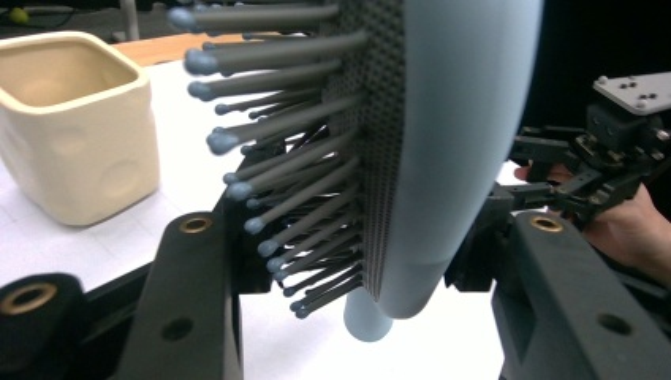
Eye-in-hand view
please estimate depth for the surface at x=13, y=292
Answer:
The depth is 61 millimetres.
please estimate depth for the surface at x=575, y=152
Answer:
The depth is 311 millimetres.
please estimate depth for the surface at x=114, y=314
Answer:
The depth is 68 millimetres.
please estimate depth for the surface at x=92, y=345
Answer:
The depth is 63 millimetres.
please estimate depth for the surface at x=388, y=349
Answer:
The depth is 260 millimetres.
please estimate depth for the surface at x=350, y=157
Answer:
The depth is 71 millimetres.
